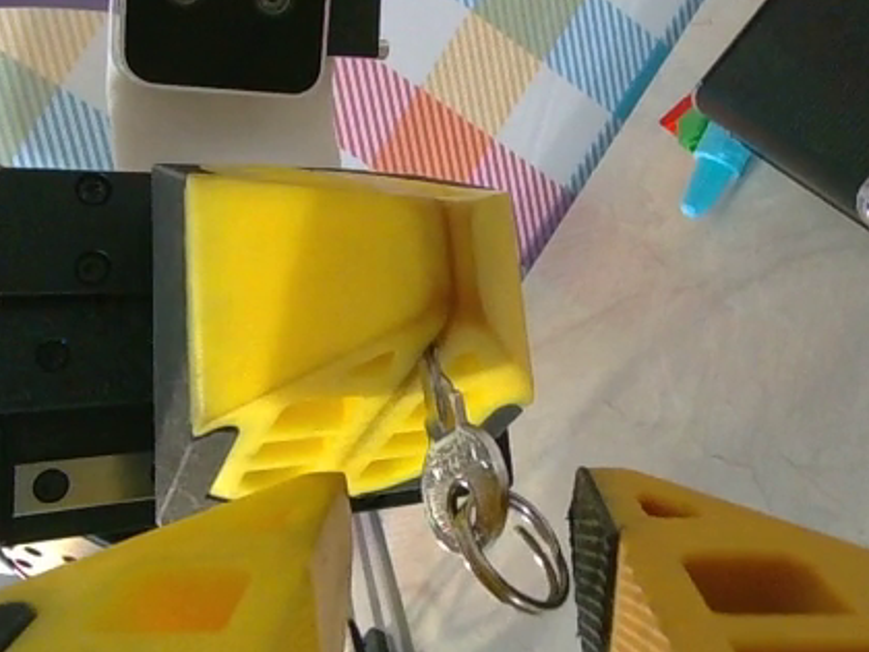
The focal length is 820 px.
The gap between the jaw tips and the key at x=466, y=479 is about 0.4 centimeters.
